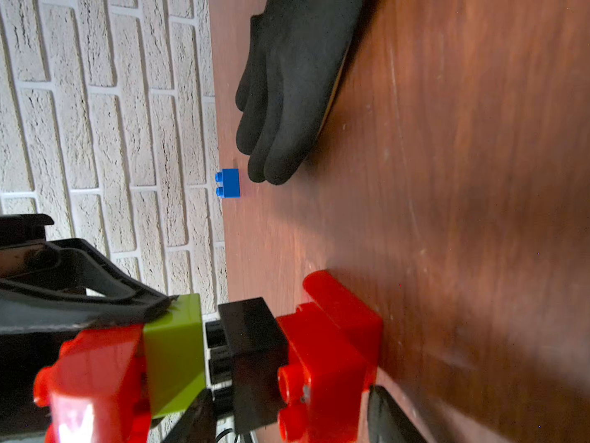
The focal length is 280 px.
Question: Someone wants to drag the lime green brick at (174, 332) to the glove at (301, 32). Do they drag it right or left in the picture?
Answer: Right

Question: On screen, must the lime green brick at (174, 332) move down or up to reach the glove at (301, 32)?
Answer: Up

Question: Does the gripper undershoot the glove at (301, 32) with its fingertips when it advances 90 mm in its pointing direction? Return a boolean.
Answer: False

